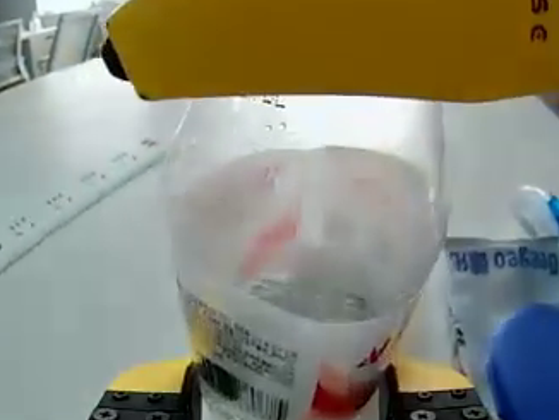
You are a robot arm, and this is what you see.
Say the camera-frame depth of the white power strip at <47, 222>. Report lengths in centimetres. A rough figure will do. roughly 24 centimetres
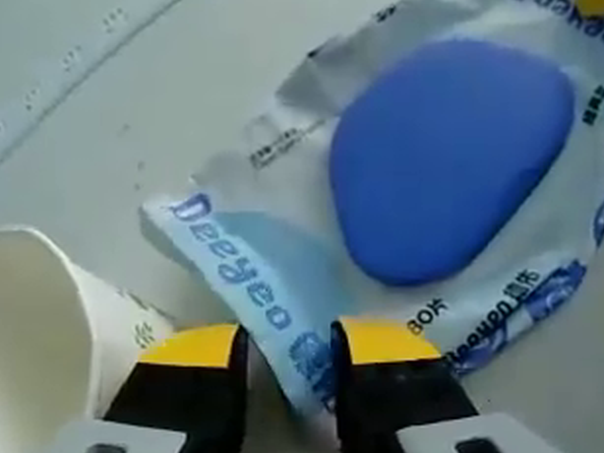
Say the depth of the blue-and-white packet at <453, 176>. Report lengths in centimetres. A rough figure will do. roughly 14 centimetres
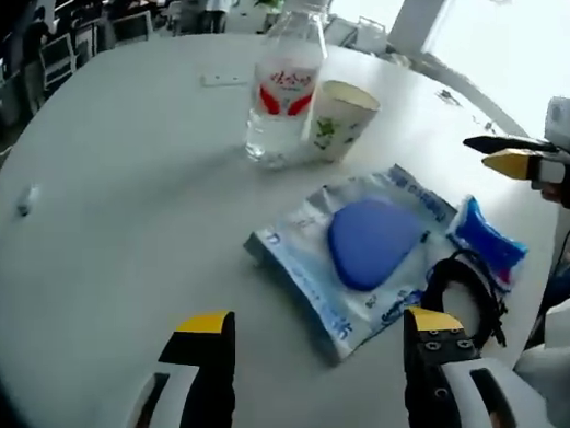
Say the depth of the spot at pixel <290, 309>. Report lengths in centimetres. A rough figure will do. roughly 16 centimetres
